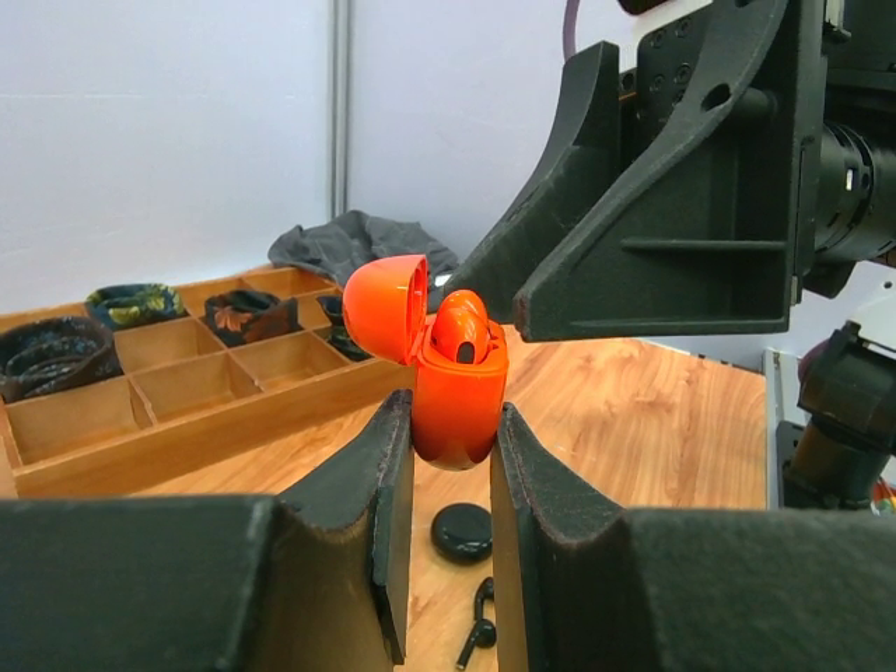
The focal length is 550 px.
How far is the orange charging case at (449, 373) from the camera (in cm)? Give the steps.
Actual size ~ 4.8 cm
Edge pixels: (384, 259), (491, 446)
Size in pixels = sqrt((491 - 384)**2 + (446 - 259)**2) = 215 px
Depth = focal length * actual size / size in pixels = 550 * 4.8 / 215 = 12.3 cm
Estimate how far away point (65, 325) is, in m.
0.47
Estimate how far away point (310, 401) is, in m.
0.48
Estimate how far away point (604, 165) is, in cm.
18.9
